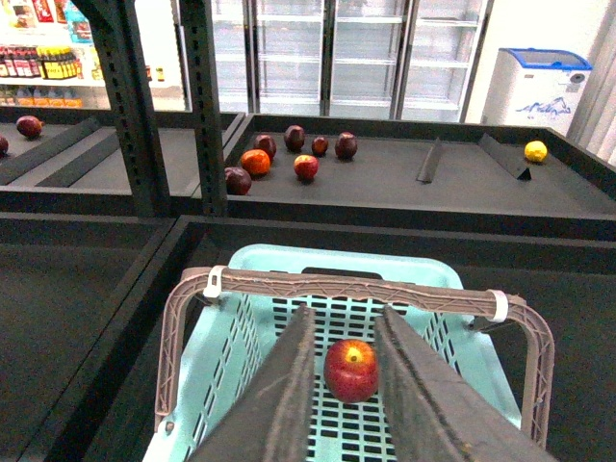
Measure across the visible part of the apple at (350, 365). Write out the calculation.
Real span ~ 7.6 cm
Endpoints: (350, 339), (350, 403)
Span in the image = 403 - 339 = 64 px
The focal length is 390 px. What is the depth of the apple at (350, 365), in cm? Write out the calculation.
Depth = focal length * real span / span in the image = 390 * 7.6 / 64 = 46.3 cm
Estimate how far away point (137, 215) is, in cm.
84.2
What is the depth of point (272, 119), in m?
1.502
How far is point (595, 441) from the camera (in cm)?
48.0
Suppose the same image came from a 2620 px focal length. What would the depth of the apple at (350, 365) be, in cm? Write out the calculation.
Depth = focal length * real span / span in the image = 2620 * 7.6 / 64 = 311.1 cm
